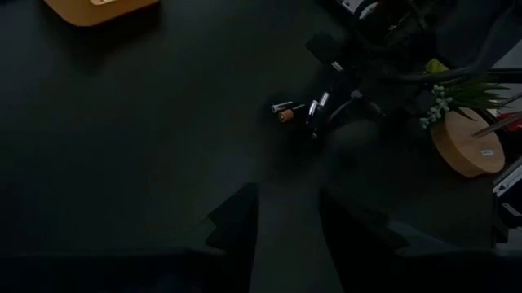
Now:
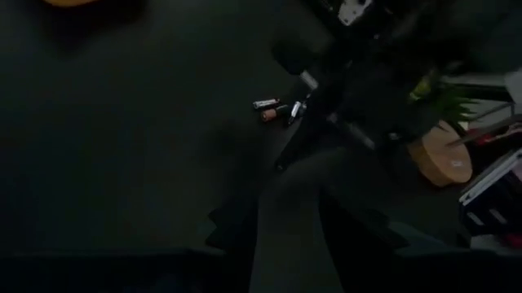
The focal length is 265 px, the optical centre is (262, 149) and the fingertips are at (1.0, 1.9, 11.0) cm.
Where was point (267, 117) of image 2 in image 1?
[284, 118]
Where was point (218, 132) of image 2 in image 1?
[237, 137]
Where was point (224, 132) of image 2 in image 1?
[243, 136]
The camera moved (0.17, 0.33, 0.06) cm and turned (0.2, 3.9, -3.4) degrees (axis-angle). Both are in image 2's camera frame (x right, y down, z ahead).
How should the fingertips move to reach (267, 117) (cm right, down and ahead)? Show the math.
Match in image 1: (284, 118)
Lens distortion: small
With the camera's turn undone = (284, 118) rotated by (-0.2, -3.9, 3.4) degrees = (268, 120)
Parallax in y = 120 - 117 = 3 px, too small to triangulate
Depth ~ 35.9 cm
Right of the camera = (x - centre x) * depth / focal length = (267 - 262) * 35.9 / 265 = 0.7 cm
Down from the camera = (y - centre y) * depth / focal length = (117 - 149) * 35.9 / 265 = -4.3 cm
From the fingertips = (right, down, depth) - fingertips = (0.7, -4.3, 35.9) - (1.0, 1.9, 11.0) = (-0.3, -6.2, 24.9) cm
Between the fingers? no
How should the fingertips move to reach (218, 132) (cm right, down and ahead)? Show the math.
Match in image 1: (237, 137)
Lens distortion: small
With the camera's turn undone = (237, 137) rotated by (-0.2, -3.9, 3.4) degrees = (219, 136)
Parallax in y = 136 - 132 = 4 px, too small to triangulate
Depth ~ 32.8 cm
Right of the camera = (x - centre x) * depth / focal length = (218 - 262) * 32.8 / 265 = -5.4 cm
Down from the camera = (y - centre y) * depth / focal length = (132 - 149) * 32.8 / 265 = -2.1 cm
From the fingertips = (right, down, depth) - fingertips = (-5.4, -2.1, 32.8) - (1.0, 1.9, 11.0) = (-6.4, -4.0, 21.8) cm
Between the fingers? no
